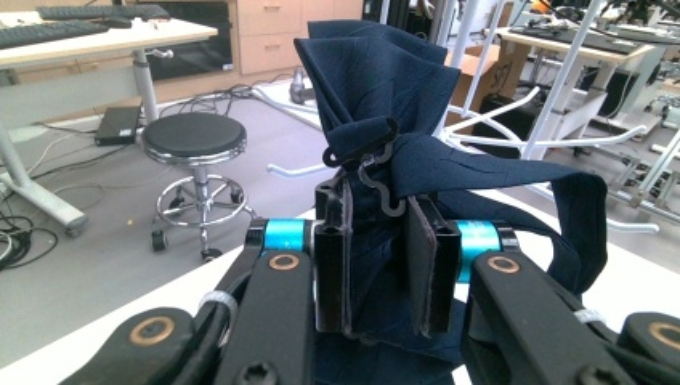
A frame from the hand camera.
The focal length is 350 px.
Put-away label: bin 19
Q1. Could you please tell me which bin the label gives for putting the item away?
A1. Bin 19

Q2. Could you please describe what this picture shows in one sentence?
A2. A black robotic gripper with bright blue parts is positioned around a folded piece of dark navy fabric with a strap, in a room with desks, a stool and cables on the floor.

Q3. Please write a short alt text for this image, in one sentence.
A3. Robot gripper jaws around dark navy fabric in a cluttered workspace.

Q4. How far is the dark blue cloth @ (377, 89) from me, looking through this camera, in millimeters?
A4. 98 millimetres

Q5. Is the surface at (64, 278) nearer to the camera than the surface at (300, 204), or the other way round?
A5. the surface at (64, 278)

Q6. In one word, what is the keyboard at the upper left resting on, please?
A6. Desk

